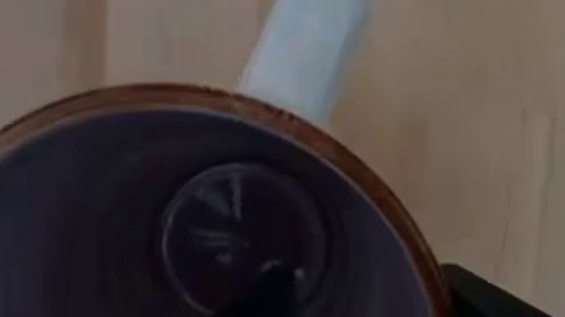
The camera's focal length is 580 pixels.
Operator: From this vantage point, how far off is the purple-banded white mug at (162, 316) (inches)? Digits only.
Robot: 5.1
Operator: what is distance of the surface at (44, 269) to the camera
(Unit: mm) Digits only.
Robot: 107
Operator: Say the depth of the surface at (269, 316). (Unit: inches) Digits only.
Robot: 3.2
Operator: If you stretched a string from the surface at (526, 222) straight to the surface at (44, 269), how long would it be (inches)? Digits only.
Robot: 5.6
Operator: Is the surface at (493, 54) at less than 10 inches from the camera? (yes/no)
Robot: yes
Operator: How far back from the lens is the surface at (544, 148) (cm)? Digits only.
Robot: 18.1
